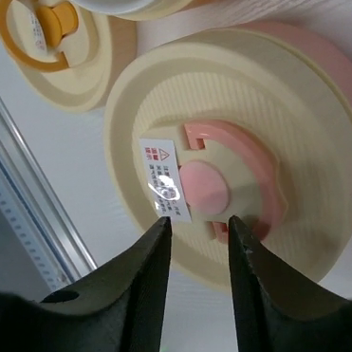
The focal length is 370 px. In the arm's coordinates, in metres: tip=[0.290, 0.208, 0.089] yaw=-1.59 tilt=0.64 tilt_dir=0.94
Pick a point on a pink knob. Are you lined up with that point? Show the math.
Pink knob: pixel (215, 185)
Spot straight below the gripper: (210, 211)
Error right in the image ≈ 0.003 m
Error up in the image ≈ 0.013 m
Image right, in the arm's axes = (cos(yaw), sin(yaw)) = (cos(-1.59), sin(-1.59)) = (-0.019, -1.000)
Image up, in the arm's axes = (-sin(yaw), cos(yaw)) = (1.000, -0.019)
Move = error right × image right + error up × image up = 0.003 × (-0.019, -1.000) + 0.013 × (1.000, -0.019) = (0.013, -0.003) m
Goal = tip + move = (0.290, 0.208) + (0.013, -0.003) = (0.303, 0.205) m
Length of the move = √(0.013² + (-0.003)²) = 0.013 m
Lined up (within 0.02 m)? 0.013 < 0.02, so yes
